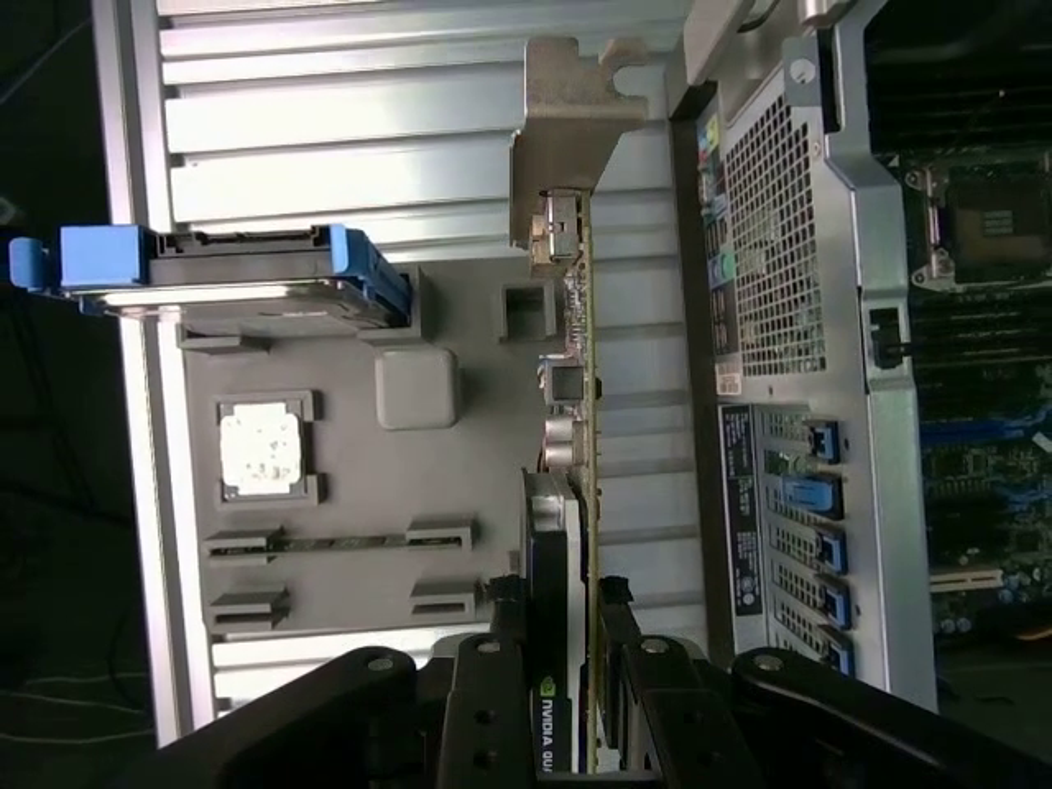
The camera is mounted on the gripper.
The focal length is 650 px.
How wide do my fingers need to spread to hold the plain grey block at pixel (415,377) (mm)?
About 28 mm

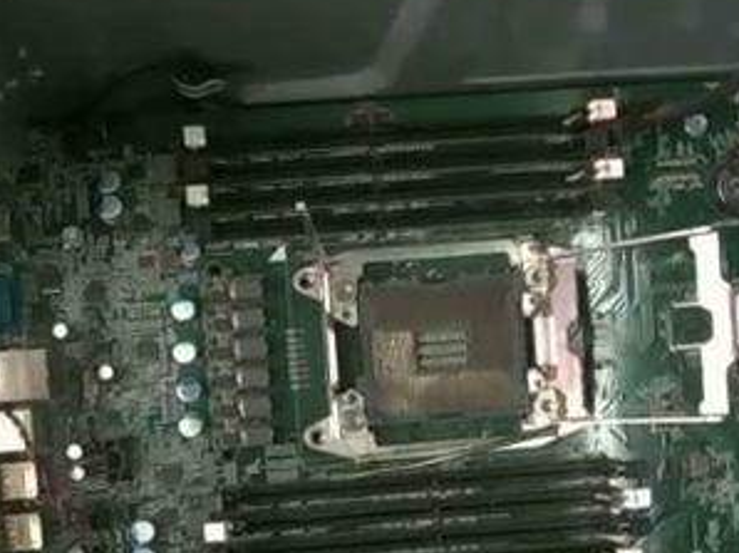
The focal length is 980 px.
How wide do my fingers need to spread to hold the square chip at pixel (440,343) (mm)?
About 58 mm

